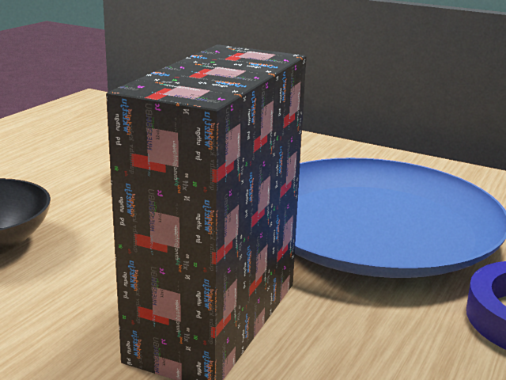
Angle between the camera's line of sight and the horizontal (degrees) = 24
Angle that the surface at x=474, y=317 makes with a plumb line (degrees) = 0
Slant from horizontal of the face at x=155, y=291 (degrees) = 90
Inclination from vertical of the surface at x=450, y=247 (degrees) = 90
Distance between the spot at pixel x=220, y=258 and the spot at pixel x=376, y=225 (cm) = 29
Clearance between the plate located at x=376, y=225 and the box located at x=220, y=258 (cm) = 1
